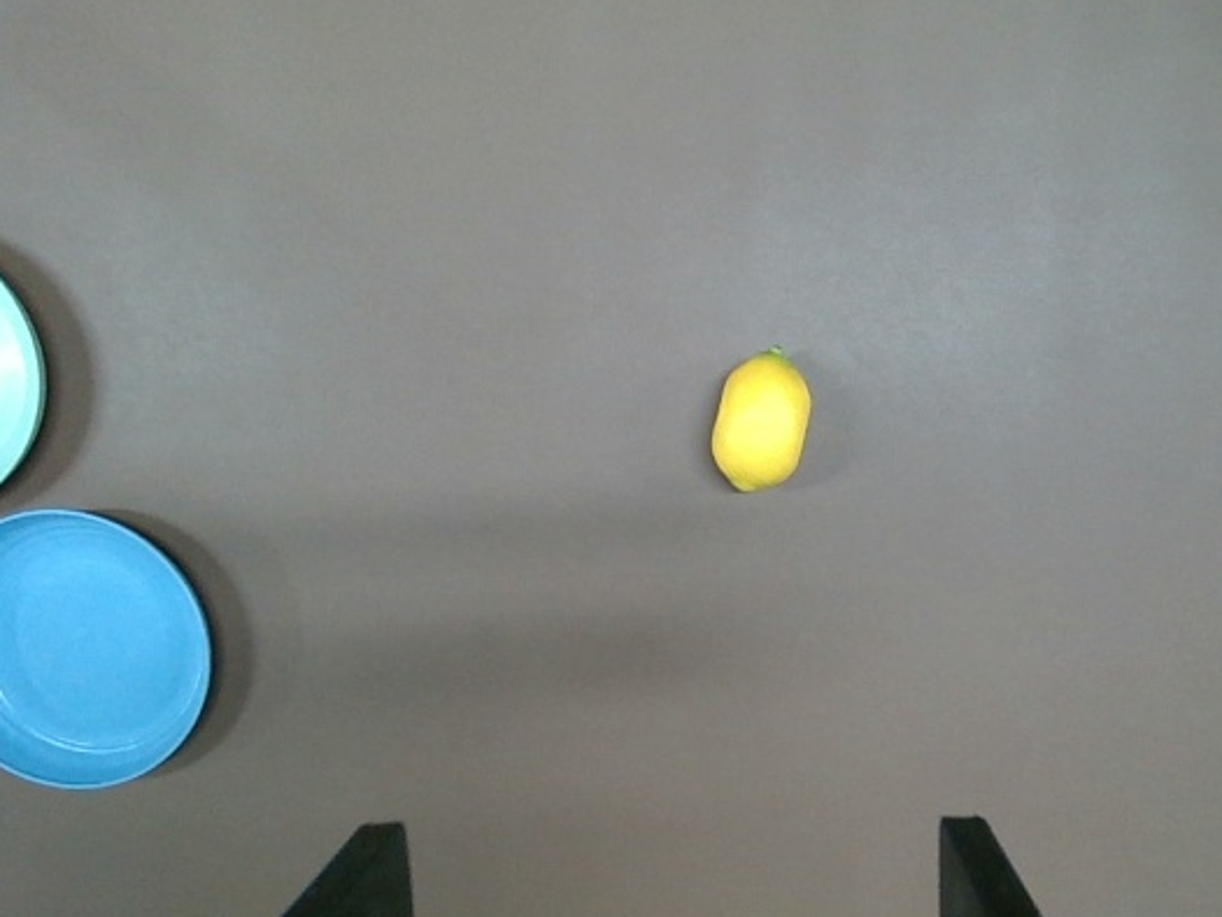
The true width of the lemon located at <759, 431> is 6 cm.
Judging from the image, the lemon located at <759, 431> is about 9 cm long.
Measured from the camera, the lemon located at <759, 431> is 56 cm away.
